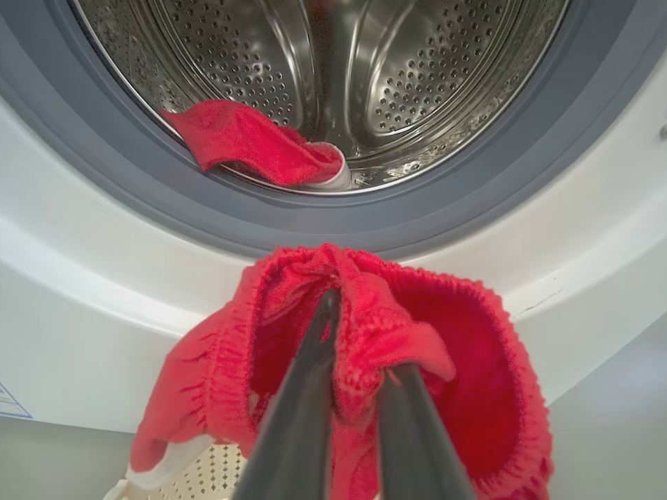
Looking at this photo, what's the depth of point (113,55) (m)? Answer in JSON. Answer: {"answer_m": 0.225}
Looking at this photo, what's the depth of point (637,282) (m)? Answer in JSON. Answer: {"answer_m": 0.215}
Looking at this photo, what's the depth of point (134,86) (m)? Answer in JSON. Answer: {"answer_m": 0.235}
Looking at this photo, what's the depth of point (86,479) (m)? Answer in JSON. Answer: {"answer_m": 0.350}
